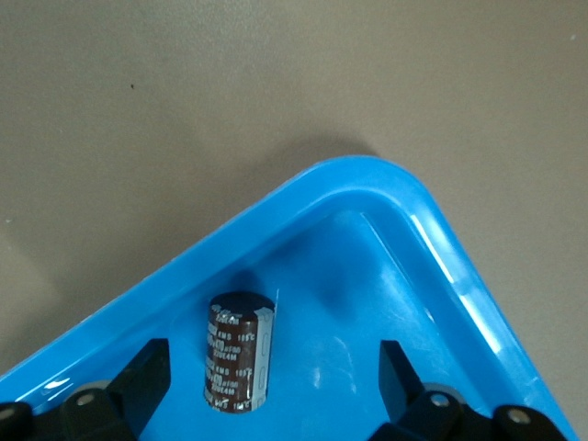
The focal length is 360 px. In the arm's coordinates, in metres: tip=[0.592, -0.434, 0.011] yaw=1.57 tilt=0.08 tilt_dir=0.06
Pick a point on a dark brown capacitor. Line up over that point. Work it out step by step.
Dark brown capacitor: pixel (240, 351)
Going straight down, the gripper lands at: (274, 359)
Error right in the picture ≈ -0.013 m
Error up in the picture ≈ 0.012 m
Picture right, in the arm's axes = (cos(yaw), sin(yaw)) = (cos(1.57), sin(1.57)) = (0.001, 1.000)
Picture up, in the arm's axes = (-sin(yaw), cos(yaw)) = (-1.000, 0.001)
Move = error right · picture right + error up · picture up = -0.013 · (0.001, 1.000) + 0.012 · (-1.000, 0.001) = (-0.012, -0.013) m
Target = tip + move = (0.592, -0.434) + (-0.012, -0.013) = (0.580, -0.447) m
Length of the move = √((-0.012)² + (-0.013)²) = 0.018 m
Already lined up (within 0.02 m)? 0.018 < 0.02, so yes
